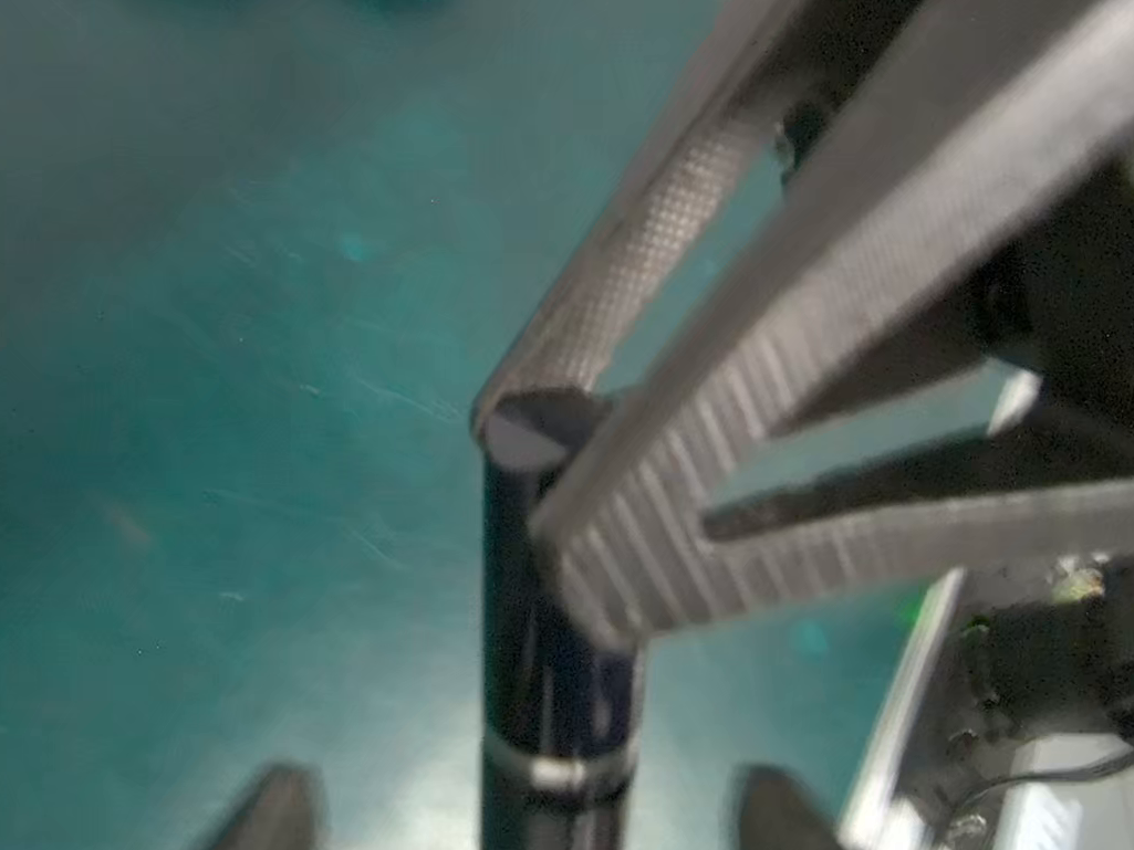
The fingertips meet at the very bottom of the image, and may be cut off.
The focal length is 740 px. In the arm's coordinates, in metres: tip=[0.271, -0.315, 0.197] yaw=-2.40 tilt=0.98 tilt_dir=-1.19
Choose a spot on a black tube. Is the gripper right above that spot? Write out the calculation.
Black tube: pixel (563, 705)
Where the gripper would land: (526, 809)
Offset right in the picture ≈ -0.002 m
Offset up in the picture ≈ 0.011 m
Picture right, in the arm's axes = (cos(yaw), sin(yaw)) = (cos(-2.40), sin(-2.40)) = (-0.737, -0.675)
Picture up, in the arm's axes = (-sin(yaw), cos(yaw)) = (0.675, -0.737)
Move = offset right * picture right + offset up * picture up = -0.002 * (-0.737, -0.675) + 0.011 * (0.675, -0.737) = (0.009, -0.007) m
New position = tip + move = (0.271, -0.315) + (0.009, -0.007) = (0.280, -0.322) m
Distance to move = sqrt(0.009^2 + (-0.007)^2) = 0.011 m
Lined up (within 0.02 m)? 0.011 < 0.02, so yes
